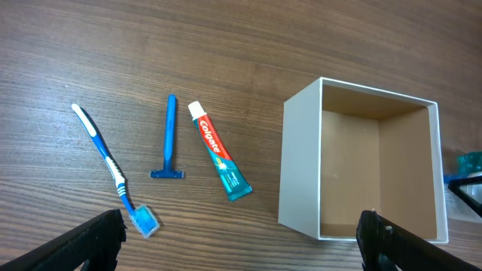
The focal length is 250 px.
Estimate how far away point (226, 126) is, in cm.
35.8
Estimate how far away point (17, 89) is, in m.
0.298
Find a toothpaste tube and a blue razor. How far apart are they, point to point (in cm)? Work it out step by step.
Toothpaste tube: pixel (238, 188), depth ≈ 33.5 cm
Blue razor: pixel (166, 173), depth ≈ 31.6 cm
Offset across the image ≈ 9.5 cm
Depth offset = 33.5 - 31.6 = 1.9 cm
Straight-line distance = √(offset across the image² + depth offset²) = √(9.5² + 1.9²) = 9.7 cm
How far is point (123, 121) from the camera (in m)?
0.323
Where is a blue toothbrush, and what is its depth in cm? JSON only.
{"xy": [144, 221], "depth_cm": 29.9}
